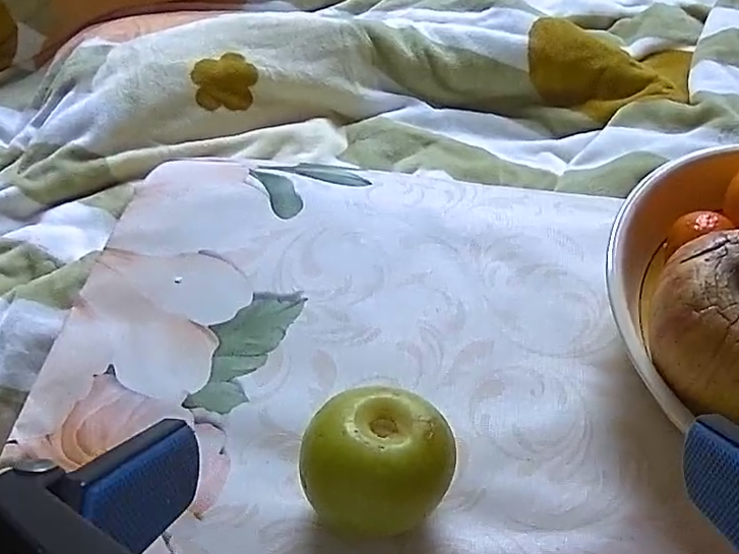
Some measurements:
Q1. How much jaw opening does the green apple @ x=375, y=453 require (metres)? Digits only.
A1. 0.050

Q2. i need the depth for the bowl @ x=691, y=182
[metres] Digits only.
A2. 0.348

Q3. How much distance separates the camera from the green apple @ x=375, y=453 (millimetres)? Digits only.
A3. 228

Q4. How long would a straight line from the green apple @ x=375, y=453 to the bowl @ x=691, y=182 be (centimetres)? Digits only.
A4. 20.8

